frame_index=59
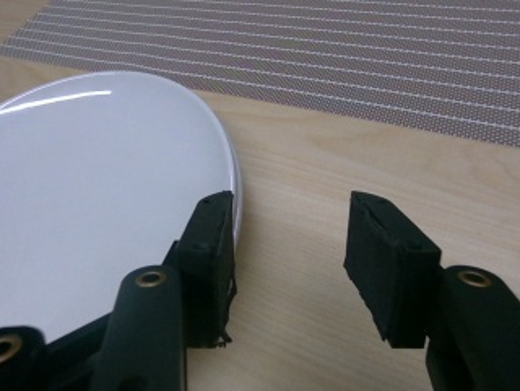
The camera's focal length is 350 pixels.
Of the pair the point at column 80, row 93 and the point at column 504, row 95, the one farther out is the point at column 80, row 93.
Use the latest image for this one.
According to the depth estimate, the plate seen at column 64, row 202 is 20 cm from the camera.
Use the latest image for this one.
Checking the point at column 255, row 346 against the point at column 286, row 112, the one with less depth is the point at column 255, row 346.
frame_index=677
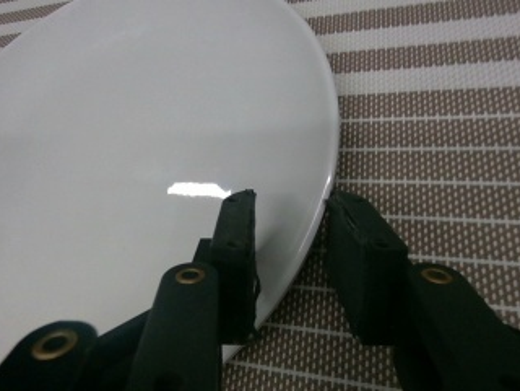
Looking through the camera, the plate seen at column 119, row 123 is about 18 cm away.
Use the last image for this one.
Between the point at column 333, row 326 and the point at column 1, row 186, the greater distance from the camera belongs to the point at column 1, row 186.
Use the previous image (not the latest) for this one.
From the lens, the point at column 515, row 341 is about 5 cm away.
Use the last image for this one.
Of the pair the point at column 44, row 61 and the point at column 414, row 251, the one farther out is the point at column 44, row 61.
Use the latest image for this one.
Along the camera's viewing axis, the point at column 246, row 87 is 16 cm out.
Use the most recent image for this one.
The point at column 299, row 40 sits 14 cm from the camera.
